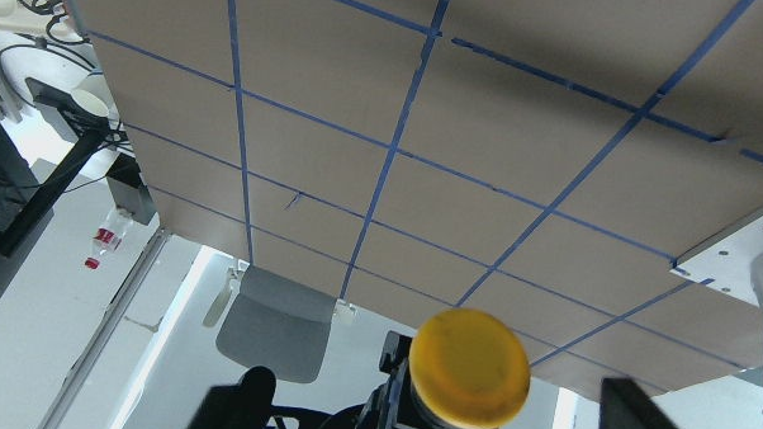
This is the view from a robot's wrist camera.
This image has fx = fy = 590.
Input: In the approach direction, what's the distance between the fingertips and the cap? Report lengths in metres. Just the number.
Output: 0.091
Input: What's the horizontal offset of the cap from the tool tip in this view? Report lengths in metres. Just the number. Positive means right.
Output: 0.030
